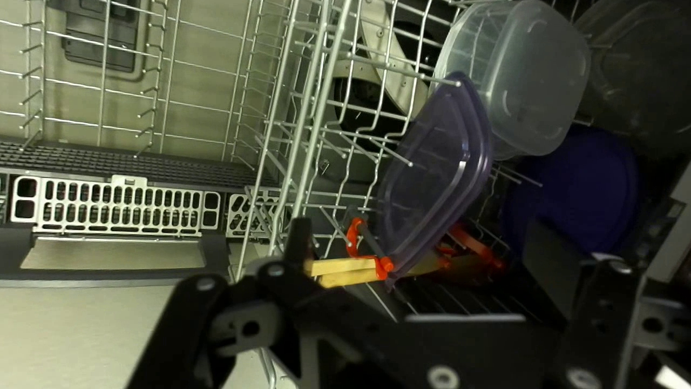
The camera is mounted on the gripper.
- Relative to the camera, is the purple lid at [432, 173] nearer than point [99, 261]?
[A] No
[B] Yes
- [B] Yes
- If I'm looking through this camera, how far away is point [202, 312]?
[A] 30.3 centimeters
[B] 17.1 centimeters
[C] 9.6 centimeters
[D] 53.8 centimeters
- [C] 9.6 centimeters
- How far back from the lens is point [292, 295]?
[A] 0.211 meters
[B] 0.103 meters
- [B] 0.103 meters
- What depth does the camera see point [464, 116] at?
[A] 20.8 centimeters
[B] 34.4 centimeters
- [B] 34.4 centimeters
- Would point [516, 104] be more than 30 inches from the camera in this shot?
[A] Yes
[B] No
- [B] No
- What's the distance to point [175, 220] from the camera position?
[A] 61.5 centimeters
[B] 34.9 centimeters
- [A] 61.5 centimeters
